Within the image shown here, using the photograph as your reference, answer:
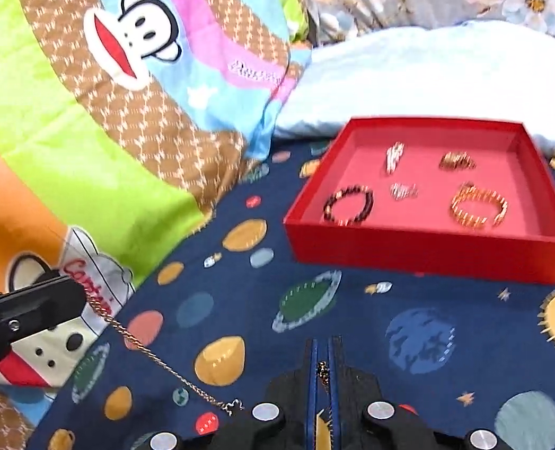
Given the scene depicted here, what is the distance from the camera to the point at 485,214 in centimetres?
28.2

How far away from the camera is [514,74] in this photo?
0.511 m

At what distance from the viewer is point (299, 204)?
0.990 feet

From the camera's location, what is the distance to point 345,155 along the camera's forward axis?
412 mm

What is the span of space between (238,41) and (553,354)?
760mm

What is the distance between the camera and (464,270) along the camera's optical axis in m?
0.228

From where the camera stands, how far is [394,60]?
2.273 feet

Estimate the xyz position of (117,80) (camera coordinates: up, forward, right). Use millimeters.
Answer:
(233, 440, -257)

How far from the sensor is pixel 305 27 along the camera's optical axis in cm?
92.8

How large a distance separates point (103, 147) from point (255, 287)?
0.934 ft

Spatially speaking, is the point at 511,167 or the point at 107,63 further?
the point at 107,63

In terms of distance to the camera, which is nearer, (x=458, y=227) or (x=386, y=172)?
(x=458, y=227)

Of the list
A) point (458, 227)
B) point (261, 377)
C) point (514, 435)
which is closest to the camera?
point (514, 435)

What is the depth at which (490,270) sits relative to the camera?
21.6cm

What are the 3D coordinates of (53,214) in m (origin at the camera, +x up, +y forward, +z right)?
(0.020, 0.299, -0.247)

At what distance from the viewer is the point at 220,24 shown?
640 mm

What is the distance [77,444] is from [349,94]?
61.8 centimetres

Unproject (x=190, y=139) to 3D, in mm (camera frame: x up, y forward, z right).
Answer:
(136, 495, -138)

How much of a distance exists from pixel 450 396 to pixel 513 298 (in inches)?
3.88

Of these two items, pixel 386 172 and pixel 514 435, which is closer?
pixel 514 435

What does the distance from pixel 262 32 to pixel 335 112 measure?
0.372 metres

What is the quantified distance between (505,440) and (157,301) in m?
0.334

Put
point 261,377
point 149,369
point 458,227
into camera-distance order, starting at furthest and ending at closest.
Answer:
point 458,227 → point 149,369 → point 261,377
